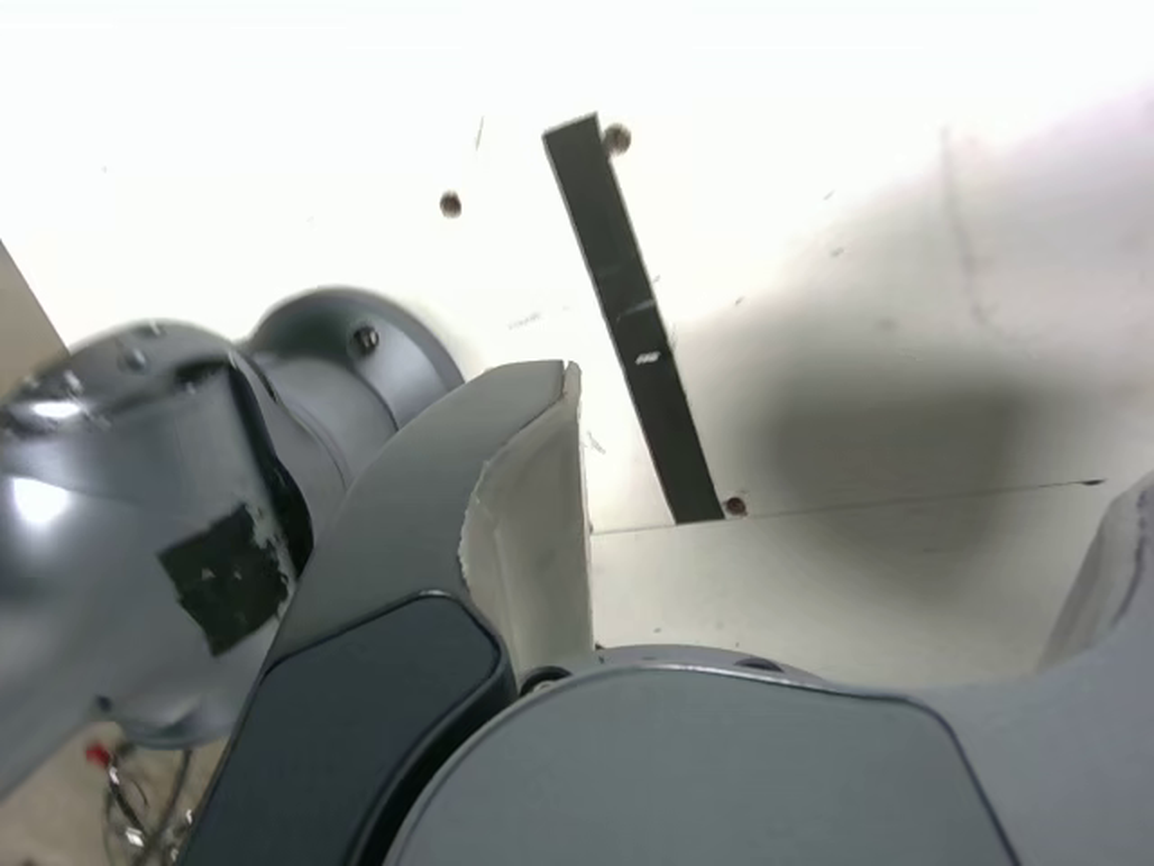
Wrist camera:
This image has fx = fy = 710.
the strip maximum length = 5.9 inches
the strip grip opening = 0.7 inches
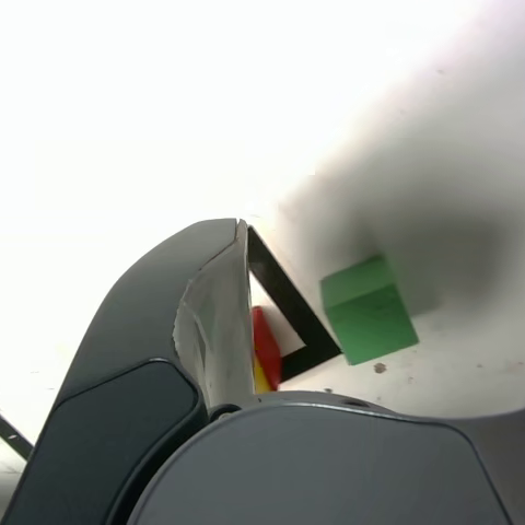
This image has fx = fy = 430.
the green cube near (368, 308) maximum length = 2.1 inches
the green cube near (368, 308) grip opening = 1.5 inches
